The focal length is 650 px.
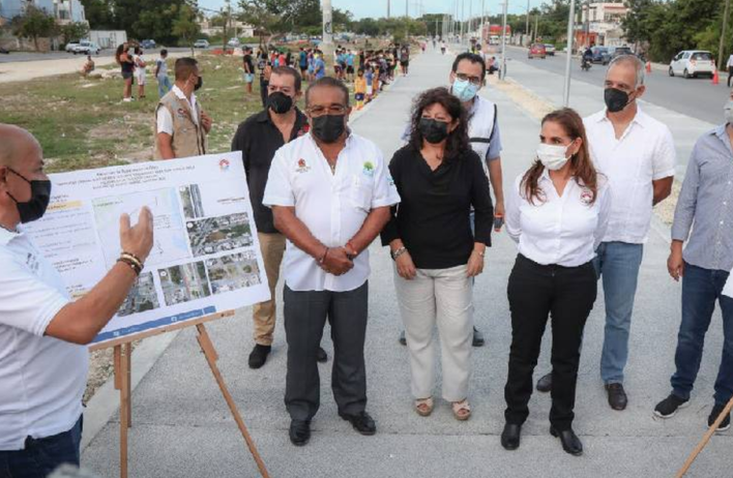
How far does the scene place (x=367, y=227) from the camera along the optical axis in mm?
3553

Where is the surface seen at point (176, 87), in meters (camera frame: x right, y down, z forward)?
(-1.54, -1.23, 5.25)

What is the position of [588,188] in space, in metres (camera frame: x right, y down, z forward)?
(1.18, -0.27, 3.45)

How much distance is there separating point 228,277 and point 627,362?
120 inches

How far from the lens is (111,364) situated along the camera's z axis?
4.71 metres

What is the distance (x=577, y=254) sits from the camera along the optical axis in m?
3.43

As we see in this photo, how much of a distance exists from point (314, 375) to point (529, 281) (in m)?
1.35

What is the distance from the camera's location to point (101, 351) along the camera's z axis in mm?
4959

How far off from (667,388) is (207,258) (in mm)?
3135

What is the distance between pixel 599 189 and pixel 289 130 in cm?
212

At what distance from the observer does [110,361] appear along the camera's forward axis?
474 cm

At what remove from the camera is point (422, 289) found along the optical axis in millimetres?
3880

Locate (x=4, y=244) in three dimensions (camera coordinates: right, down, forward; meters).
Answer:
(-1.13, 0.02, 2.02)

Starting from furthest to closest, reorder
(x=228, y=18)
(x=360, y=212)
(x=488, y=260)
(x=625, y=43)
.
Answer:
1. (x=625, y=43)
2. (x=228, y=18)
3. (x=488, y=260)
4. (x=360, y=212)

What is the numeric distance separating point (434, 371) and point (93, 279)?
6.91ft

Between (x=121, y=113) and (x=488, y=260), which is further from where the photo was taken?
(x=121, y=113)

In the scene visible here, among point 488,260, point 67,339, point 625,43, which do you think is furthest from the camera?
point 625,43

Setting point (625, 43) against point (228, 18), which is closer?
point (228, 18)

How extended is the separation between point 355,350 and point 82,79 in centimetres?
3067

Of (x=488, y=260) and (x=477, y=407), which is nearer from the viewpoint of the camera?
(x=477, y=407)

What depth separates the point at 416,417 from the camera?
13.1ft

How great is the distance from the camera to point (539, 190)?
3474mm

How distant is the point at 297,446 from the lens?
3687 millimetres
